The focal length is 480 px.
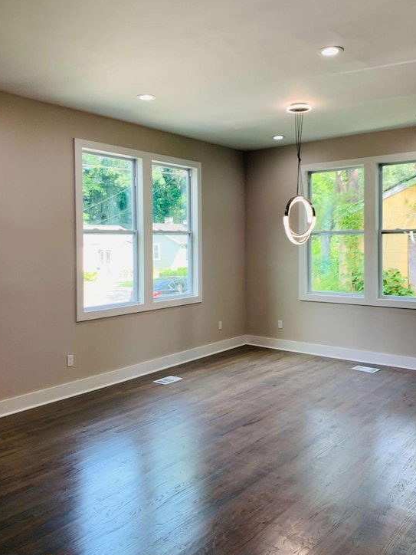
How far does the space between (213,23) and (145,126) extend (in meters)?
2.73

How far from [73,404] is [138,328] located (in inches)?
47.2

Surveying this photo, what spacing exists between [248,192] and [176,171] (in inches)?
55.1

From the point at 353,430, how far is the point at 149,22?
3202 mm

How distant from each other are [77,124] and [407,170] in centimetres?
374

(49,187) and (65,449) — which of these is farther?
(49,187)

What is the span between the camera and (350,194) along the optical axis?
6002mm

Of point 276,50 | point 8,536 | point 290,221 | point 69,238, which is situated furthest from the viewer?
point 290,221

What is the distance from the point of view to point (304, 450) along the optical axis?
135 inches

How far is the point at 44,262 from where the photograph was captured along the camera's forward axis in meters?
4.42

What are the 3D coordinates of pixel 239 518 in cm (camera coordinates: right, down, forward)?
(17, 127, 258)

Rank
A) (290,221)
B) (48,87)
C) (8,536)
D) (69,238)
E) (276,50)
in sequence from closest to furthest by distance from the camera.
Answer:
(8,536) → (276,50) → (48,87) → (69,238) → (290,221)

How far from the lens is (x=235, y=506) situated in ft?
8.87

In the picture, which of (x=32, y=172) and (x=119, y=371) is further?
(x=119, y=371)

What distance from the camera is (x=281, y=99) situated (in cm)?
433

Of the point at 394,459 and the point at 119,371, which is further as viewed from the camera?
the point at 119,371

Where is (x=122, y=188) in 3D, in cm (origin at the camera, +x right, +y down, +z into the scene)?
(-93, -97, 523)

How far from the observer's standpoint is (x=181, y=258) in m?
6.06

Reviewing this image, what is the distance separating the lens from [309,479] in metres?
3.00

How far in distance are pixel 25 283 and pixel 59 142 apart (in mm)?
1356

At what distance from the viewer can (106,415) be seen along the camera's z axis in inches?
163

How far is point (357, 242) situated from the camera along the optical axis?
19.6 ft

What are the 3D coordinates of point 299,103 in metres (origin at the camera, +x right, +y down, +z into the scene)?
(0.86, -1.63, 4.46)
